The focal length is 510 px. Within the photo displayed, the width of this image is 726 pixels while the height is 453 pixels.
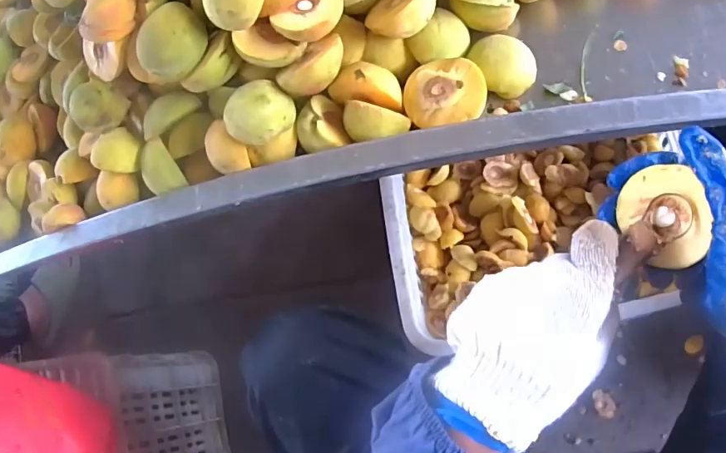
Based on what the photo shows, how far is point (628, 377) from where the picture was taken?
66.1 centimetres

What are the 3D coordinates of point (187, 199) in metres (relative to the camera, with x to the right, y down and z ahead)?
(-0.156, -0.025, 0.432)

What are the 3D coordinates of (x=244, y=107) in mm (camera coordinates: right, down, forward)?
(-95, -92, 386)

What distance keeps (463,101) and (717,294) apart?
23.8 centimetres

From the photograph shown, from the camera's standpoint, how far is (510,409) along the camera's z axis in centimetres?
25.1

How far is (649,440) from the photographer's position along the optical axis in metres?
0.646

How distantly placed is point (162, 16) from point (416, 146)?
23.7 centimetres

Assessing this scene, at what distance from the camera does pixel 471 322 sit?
0.287m

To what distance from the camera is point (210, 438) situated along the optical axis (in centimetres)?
80.2

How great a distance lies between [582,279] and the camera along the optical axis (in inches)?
10.29

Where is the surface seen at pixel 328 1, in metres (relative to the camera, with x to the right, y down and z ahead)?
(-0.033, -0.171, 0.367)

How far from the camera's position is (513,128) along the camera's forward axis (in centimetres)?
36.0

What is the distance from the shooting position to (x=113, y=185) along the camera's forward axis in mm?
459

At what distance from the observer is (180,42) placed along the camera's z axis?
1.233 ft
